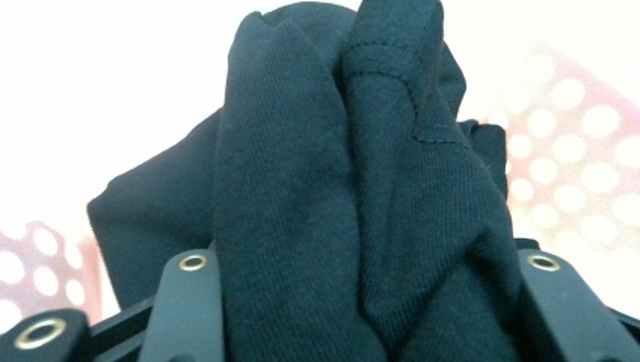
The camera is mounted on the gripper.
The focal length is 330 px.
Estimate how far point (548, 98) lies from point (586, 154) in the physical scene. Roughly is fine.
The distance is about 1in.

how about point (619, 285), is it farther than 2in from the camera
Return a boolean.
True

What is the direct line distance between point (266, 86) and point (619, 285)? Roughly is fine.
~6in

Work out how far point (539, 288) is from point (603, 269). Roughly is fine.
I'd say 4in.

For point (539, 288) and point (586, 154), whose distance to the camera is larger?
I think point (586, 154).

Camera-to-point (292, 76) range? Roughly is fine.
Close to 3in.

